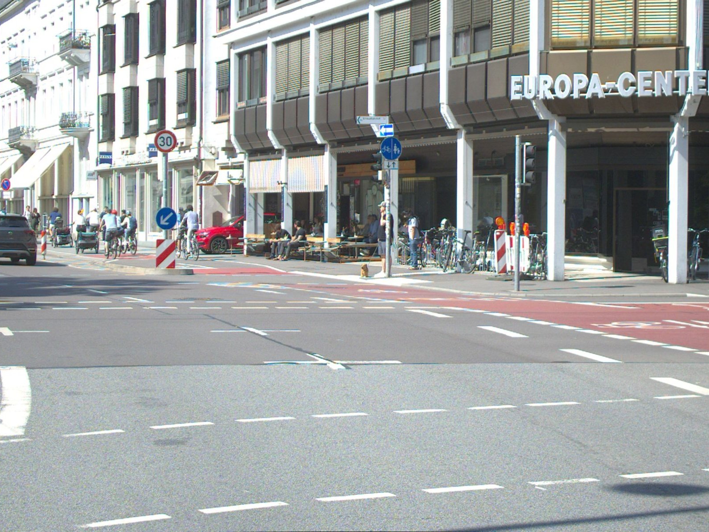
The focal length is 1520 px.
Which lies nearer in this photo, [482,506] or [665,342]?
[482,506]

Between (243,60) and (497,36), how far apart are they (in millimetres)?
18901

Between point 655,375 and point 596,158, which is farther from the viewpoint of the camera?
point 596,158

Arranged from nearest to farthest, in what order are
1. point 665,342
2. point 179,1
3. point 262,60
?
point 665,342
point 262,60
point 179,1

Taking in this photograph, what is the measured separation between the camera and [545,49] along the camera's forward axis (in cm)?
3482

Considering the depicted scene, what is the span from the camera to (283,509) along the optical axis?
8.24m

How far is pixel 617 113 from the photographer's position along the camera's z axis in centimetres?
3462

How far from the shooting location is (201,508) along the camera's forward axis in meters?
8.22

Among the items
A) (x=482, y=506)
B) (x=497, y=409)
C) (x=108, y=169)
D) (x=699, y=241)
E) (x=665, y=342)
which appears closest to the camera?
(x=482, y=506)

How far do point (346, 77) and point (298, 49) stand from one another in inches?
169

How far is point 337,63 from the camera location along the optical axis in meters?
47.3

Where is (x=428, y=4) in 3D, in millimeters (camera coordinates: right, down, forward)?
(2015, -7036, 41171)

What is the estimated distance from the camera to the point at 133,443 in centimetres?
1048

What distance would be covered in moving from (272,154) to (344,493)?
4577 centimetres

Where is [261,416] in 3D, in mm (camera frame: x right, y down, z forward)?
(-731, 1176, 11924)

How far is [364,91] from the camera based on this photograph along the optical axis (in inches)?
1756

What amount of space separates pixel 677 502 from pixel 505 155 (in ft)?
116

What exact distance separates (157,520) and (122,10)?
220 ft

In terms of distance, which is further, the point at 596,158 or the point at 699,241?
the point at 596,158

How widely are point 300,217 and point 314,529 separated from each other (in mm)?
44218

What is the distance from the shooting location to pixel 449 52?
40.1 meters

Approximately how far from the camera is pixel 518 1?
119 feet

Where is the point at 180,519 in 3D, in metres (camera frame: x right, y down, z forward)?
(-0.91, 1.32, 7.98)
